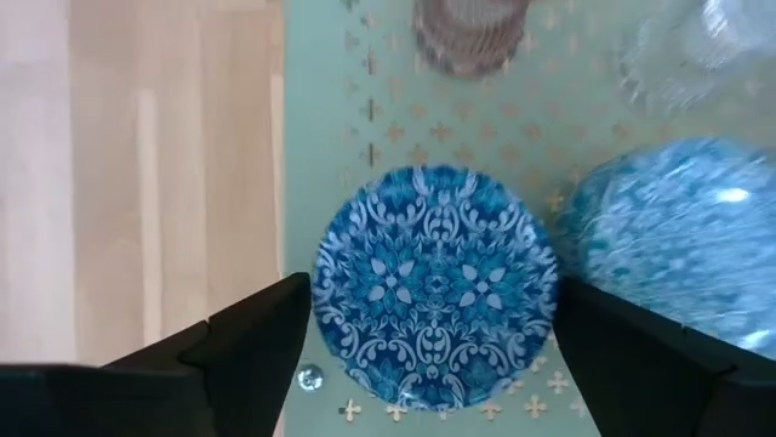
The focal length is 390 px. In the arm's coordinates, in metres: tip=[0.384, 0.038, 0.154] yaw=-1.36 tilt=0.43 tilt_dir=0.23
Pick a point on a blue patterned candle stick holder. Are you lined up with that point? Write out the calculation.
Blue patterned candle stick holder: pixel (435, 285)
Where the gripper would land: (427, 291)
Gap right in the image: about 0.000 m
Gap up in the image: about 0.003 m
Image right, in the arm's axes = (cos(yaw), sin(yaw)) = (cos(-1.36), sin(-1.36)) = (0.209, -0.978)
Image up, in the arm's axes = (-sin(yaw), cos(yaw)) = (0.978, 0.209)
Move = gap right * image right + gap up * image up = 0.000 * (0.209, -0.978) + 0.003 * (0.978, 0.209) = (0.003, 0.001) m
New position = tip + move = (0.384, 0.038) + (0.003, 0.001) = (0.387, 0.039) m
Distance to move = sqrt(0.003^2 + 0.001^2) = 0.003 m
Lined up (within 0.02 m)? 0.003 < 0.02, so yes
